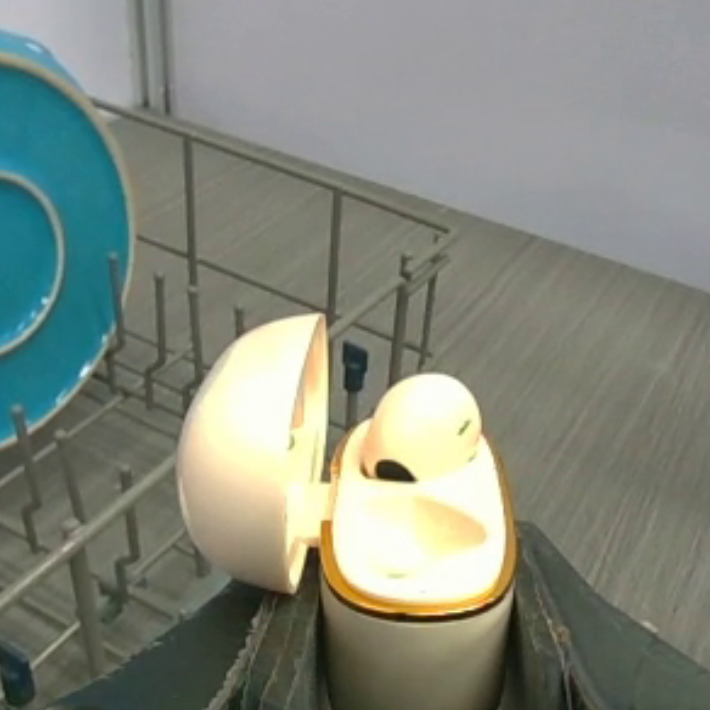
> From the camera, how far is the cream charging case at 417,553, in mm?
Approximately 107 mm.
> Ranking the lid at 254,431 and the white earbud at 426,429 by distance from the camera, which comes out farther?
The farther one is the white earbud.
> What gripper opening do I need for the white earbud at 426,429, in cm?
Approximately 1.5 cm.
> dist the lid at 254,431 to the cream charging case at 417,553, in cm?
About 2.3 cm apart.
